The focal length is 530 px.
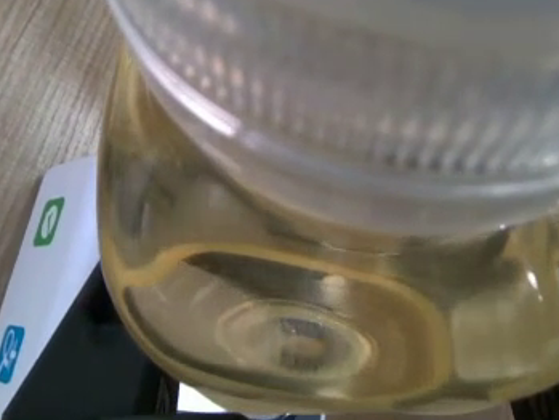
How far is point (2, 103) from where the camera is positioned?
0.204 m

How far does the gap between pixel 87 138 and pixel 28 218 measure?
1.70 inches

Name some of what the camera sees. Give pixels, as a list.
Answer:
- bottle [362,271]

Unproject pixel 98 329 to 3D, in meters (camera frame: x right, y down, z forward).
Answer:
(-0.028, 0.018, 0.081)

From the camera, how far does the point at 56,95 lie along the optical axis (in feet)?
0.717

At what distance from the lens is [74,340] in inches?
3.12

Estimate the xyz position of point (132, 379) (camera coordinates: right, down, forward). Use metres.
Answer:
(-0.021, 0.024, 0.074)

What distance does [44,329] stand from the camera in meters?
0.163

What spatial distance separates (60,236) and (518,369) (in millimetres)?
150

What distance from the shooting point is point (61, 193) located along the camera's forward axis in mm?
187

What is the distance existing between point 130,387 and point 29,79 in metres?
0.179

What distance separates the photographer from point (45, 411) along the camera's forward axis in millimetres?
70

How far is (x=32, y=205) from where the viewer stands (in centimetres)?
20.7

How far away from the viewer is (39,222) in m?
0.191
